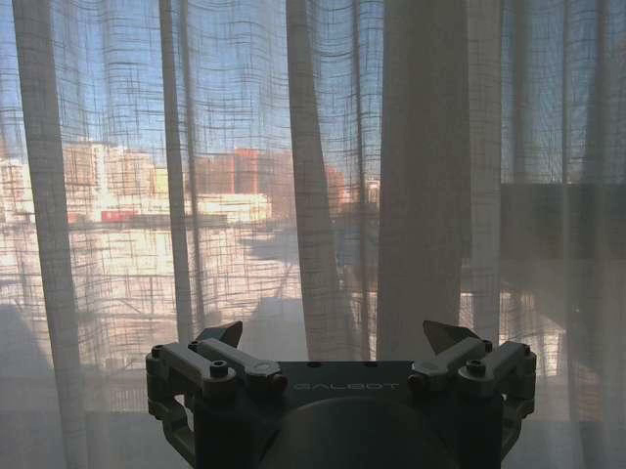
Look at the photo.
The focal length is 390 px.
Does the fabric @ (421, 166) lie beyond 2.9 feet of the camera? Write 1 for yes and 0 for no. 1
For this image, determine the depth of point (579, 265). 5.3 feet.
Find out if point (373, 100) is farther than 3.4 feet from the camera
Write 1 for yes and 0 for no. 1
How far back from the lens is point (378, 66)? 5.0 feet.
